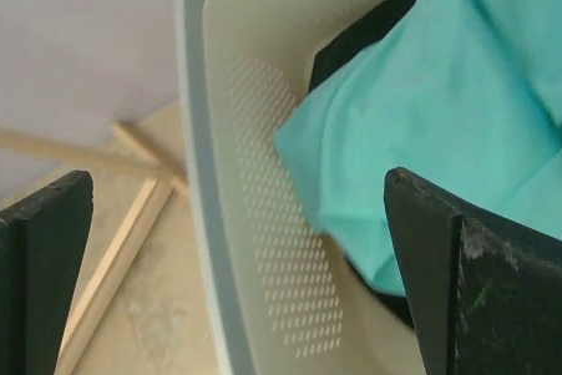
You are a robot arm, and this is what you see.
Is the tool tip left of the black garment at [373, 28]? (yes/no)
yes
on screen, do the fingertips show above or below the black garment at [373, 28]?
below
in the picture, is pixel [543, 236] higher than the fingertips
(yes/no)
no
